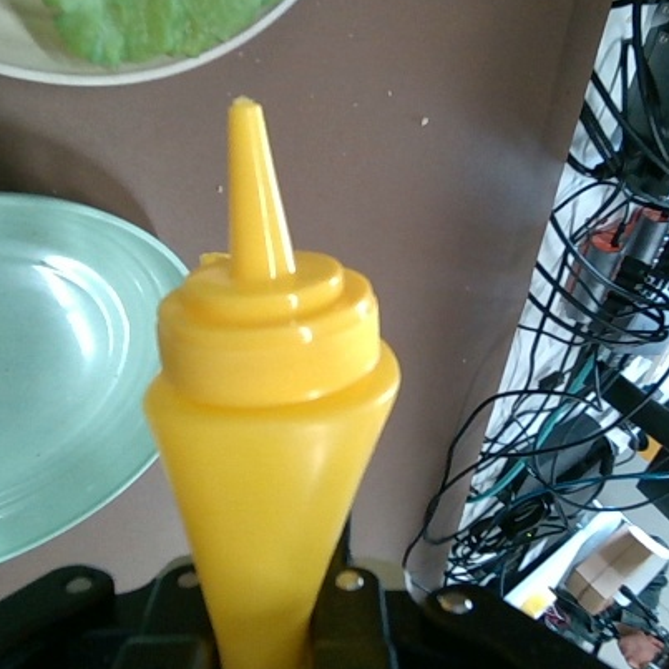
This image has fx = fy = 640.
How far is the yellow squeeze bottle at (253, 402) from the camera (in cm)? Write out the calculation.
Actual span ~ 3.6 cm
Edges: (160, 372), (375, 441)
Span in pixels = sqrt((375 - 160)**2 + (441 - 372)**2) = 226 px
Depth = focal length * actual span / span in pixels = 640 * 3.6 / 226 = 10.2 cm
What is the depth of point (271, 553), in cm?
10.2
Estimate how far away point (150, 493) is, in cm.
40.1
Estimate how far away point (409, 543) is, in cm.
78.6
